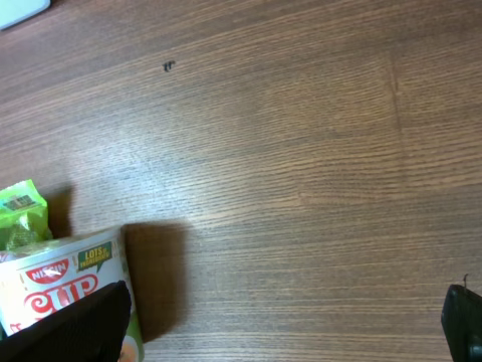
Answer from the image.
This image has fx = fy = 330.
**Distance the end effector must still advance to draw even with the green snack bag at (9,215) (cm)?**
15.8 centimeters.

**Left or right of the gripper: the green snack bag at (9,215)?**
Left, judging by the image.

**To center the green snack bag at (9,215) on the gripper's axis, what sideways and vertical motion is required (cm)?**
The gripper should go 23.1 centimeters left and 6.7 centimeters down.

